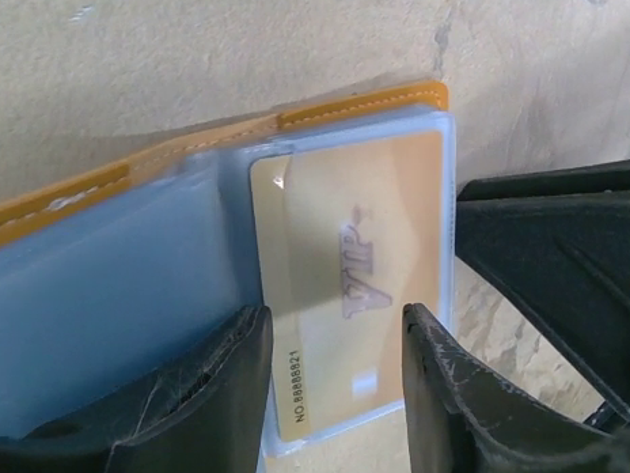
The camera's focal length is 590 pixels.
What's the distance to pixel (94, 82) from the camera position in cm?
12 cm

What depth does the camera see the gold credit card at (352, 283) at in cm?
16 cm

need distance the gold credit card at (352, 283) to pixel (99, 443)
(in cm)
10 cm

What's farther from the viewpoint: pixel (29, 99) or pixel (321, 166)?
Pixel (321, 166)

